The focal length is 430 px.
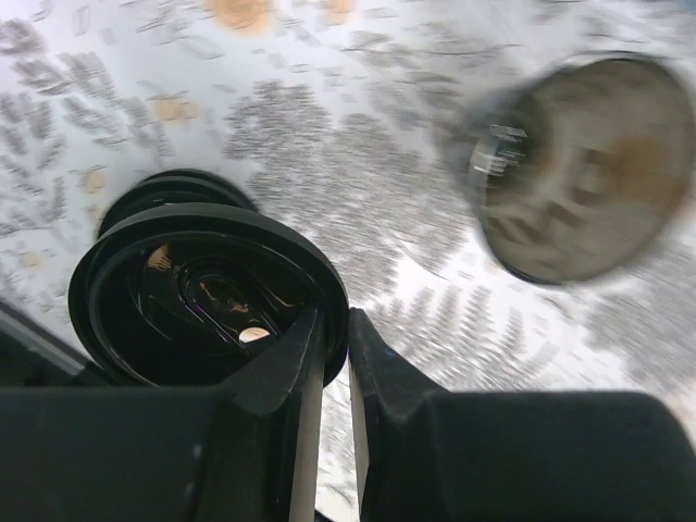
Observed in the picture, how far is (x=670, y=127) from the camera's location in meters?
0.245

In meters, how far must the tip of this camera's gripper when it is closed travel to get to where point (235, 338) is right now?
0.041

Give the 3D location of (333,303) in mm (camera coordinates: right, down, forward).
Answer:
(-2, 12, 136)

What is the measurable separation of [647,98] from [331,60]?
0.179 m

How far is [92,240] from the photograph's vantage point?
0.841 feet

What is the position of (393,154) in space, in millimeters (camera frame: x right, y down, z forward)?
(31, -63, 244)

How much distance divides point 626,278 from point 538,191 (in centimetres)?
9.3

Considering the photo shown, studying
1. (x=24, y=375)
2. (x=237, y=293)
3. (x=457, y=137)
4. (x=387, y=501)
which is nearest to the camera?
(x=387, y=501)

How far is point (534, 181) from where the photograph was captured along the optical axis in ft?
0.830

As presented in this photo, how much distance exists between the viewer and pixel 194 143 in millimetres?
237

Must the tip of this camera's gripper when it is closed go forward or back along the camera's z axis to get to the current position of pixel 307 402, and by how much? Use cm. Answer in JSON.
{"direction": "back", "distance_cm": 6.0}

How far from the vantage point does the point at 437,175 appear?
250mm

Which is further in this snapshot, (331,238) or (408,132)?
(331,238)

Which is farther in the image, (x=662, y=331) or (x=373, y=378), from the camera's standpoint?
(x=662, y=331)

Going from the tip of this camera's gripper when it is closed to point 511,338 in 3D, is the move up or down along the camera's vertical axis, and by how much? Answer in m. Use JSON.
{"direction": "down", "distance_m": 0.033}

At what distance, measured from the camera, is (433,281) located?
276 millimetres

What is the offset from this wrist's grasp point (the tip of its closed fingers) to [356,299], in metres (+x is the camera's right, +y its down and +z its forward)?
(0.012, 0.005, 0.130)

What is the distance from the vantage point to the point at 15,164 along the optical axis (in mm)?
238

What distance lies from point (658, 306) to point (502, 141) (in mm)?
168

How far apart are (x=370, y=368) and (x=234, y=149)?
7.29 inches

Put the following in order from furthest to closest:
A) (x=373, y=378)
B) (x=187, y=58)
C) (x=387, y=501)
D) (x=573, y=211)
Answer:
(x=573, y=211), (x=187, y=58), (x=373, y=378), (x=387, y=501)

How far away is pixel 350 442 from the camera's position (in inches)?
12.87

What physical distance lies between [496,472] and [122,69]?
0.257 metres

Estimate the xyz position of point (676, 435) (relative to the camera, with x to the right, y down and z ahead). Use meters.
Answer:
(0.025, 0.012, 0.031)

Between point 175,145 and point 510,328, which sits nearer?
point 175,145

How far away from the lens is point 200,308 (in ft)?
0.504

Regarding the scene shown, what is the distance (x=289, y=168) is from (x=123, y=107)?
0.095 m
